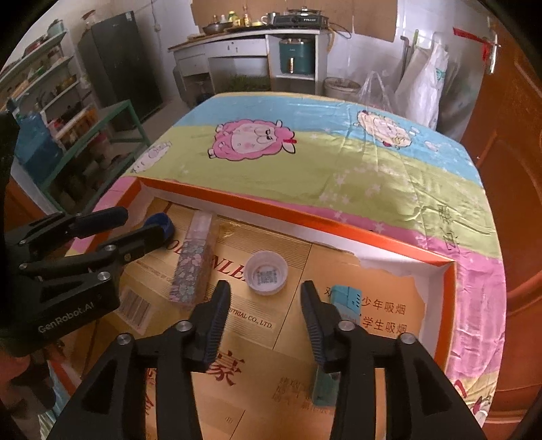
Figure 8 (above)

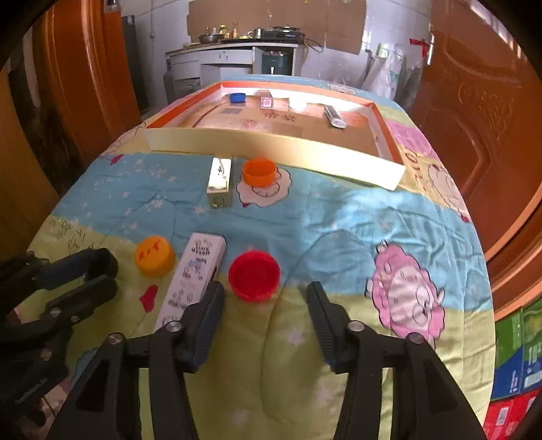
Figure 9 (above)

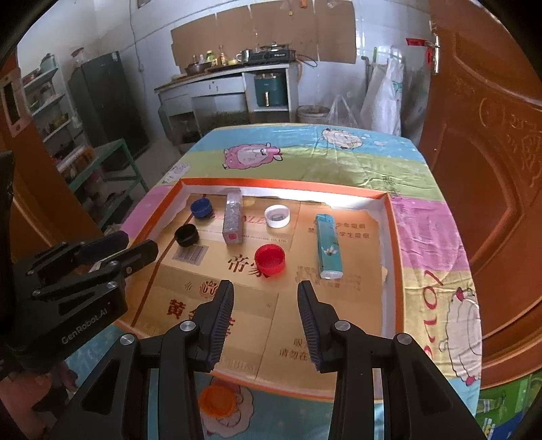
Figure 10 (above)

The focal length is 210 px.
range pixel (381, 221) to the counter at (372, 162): 16 centimeters.
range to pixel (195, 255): 23 centimeters.
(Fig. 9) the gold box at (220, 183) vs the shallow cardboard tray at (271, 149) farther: The shallow cardboard tray.
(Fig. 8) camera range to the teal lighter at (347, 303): 12 centimeters.
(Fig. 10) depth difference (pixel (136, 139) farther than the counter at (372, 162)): 176 centimeters.
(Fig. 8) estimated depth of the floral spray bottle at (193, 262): 14 centimeters.
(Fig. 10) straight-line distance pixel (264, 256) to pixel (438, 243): 23 centimeters.
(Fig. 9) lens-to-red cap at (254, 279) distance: 12 centimeters.
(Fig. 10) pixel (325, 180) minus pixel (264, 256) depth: 9 centimeters.
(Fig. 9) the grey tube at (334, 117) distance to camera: 25 centimeters.
